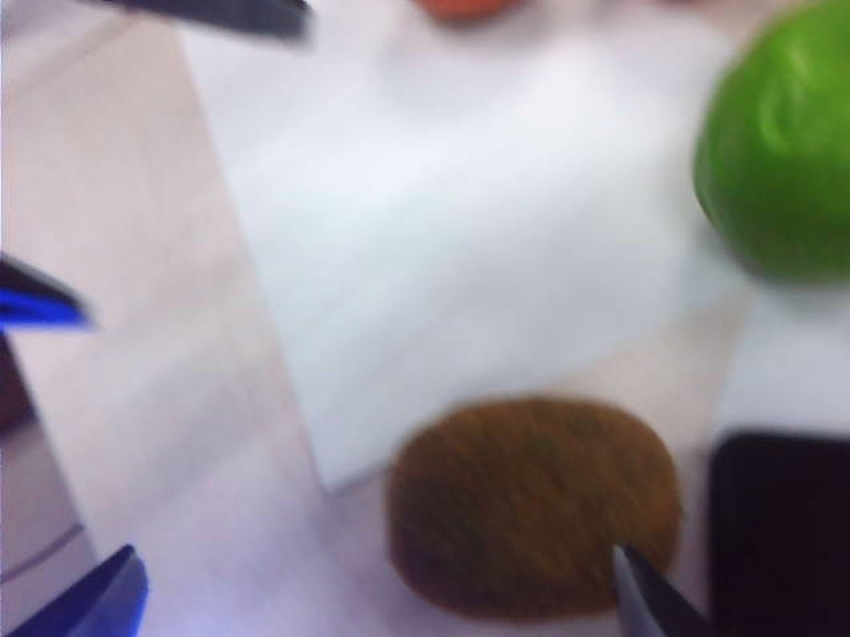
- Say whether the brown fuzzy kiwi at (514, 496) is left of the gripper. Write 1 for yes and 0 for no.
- 0
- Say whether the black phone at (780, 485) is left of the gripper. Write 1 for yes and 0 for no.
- 0
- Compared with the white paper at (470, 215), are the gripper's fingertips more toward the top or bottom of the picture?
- bottom
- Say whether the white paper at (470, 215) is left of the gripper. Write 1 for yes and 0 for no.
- 0
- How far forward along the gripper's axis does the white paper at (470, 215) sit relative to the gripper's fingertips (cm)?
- 15.6 cm
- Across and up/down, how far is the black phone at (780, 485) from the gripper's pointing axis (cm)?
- right 9.6 cm and down 3.5 cm
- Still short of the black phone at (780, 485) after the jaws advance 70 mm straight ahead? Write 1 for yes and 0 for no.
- 0
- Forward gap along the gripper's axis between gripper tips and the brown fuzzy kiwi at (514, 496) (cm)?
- 2.6 cm
